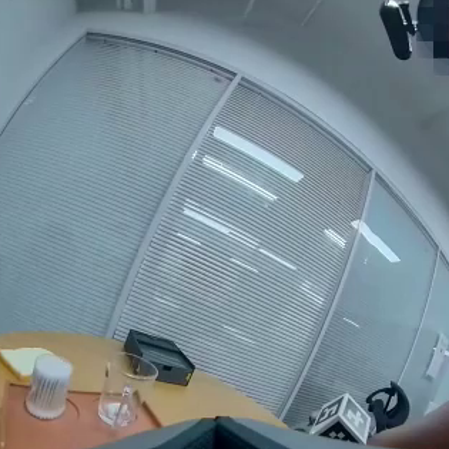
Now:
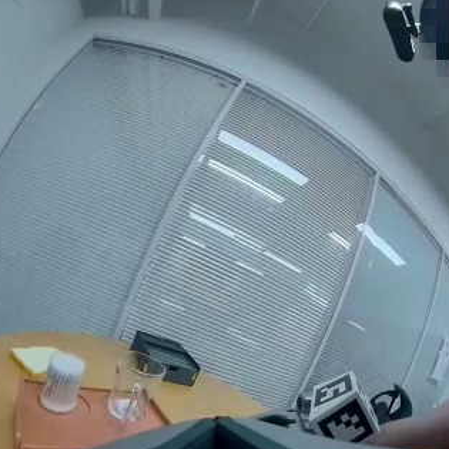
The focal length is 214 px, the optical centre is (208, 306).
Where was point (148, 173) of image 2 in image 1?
[142, 168]
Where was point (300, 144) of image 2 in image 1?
[295, 140]
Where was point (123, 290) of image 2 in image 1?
[116, 288]
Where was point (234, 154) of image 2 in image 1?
[229, 149]
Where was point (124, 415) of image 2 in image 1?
[115, 420]
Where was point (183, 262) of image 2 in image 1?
[177, 260]
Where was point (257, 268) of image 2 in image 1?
[252, 265]
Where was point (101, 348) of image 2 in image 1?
[93, 348]
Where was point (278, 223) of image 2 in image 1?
[274, 219]
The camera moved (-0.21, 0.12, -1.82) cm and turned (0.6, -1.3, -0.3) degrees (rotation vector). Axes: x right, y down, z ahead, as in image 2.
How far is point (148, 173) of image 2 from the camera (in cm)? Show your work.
In image 1: (142, 168)
Lens distortion: too large to triangulate
Depth ≈ 96.3 cm
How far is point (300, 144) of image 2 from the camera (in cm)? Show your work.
In image 1: (295, 140)
Lens distortion: too large to triangulate
Depth ≈ 107.0 cm
